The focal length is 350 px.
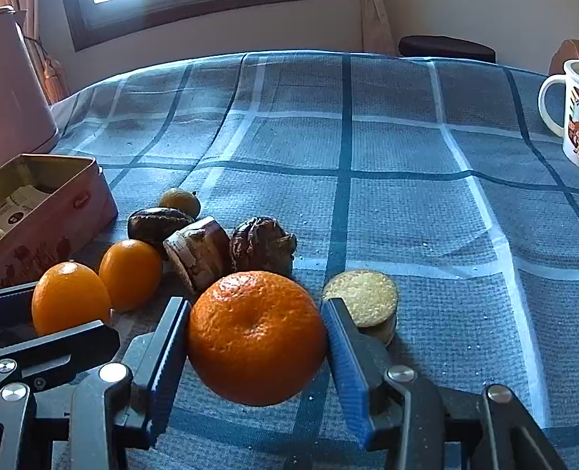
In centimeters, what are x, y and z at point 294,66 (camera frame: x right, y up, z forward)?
(0.9, 19.9, 37.8)

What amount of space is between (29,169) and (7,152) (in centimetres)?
13.0

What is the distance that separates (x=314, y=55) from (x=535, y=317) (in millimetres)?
362

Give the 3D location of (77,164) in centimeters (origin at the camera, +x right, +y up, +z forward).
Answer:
(-17.3, 5.7, 24.1)

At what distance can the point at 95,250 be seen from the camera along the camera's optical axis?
0.22 metres

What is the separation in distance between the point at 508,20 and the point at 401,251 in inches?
92.05

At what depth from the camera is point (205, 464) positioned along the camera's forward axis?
0.369 ft

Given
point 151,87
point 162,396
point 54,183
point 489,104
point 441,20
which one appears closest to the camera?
point 162,396

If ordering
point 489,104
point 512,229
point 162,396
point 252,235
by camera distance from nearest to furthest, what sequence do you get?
point 162,396
point 252,235
point 512,229
point 489,104

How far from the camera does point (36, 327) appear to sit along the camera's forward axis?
11.1cm

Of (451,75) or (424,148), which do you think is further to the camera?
(451,75)

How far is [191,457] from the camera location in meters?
0.12

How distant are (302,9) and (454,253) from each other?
6.112 ft

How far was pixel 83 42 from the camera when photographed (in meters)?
0.89

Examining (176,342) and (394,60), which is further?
(394,60)

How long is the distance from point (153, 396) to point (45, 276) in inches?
3.43

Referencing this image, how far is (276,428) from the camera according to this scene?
125 mm

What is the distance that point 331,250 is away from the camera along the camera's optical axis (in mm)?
204

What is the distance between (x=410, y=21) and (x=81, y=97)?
234.7 centimetres

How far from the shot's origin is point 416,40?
1.70 metres

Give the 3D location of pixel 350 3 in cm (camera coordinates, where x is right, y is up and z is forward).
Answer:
(43.6, 148.1, 186.0)

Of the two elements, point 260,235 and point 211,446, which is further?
point 260,235

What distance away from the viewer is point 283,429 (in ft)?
0.41
